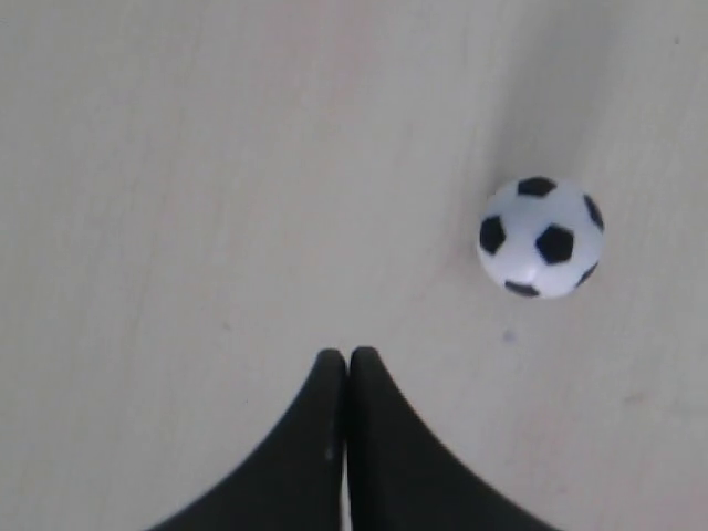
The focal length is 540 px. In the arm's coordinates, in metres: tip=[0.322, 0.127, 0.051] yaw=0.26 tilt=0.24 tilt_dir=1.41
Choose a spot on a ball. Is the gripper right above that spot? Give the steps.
Ball: pixel (541, 237)
Where the gripper would land: (329, 315)
Offset right in the image ~ 0.054 m
Offset up in the image ~ 0.031 m
Image right, in the arm's axes = (cos(yaw), sin(yaw)) = (cos(0.26), sin(0.26)) = (0.966, 0.257)
Image up, in the arm's axes = (-sin(yaw), cos(yaw)) = (-0.257, 0.966)
Move = offset right * image right + offset up * image up = 0.054 * (0.966, 0.257) + 0.031 * (-0.257, 0.966) = (0.044, 0.044) m
Target = tip + move = (0.322, 0.127) + (0.044, 0.044) = (0.366, 0.171) m
Distance to move = sqrt(0.044**2 + 0.044**2) = 0.062 m
Lined up (within 0.02 m)? 0.062 >= 0.02, so no
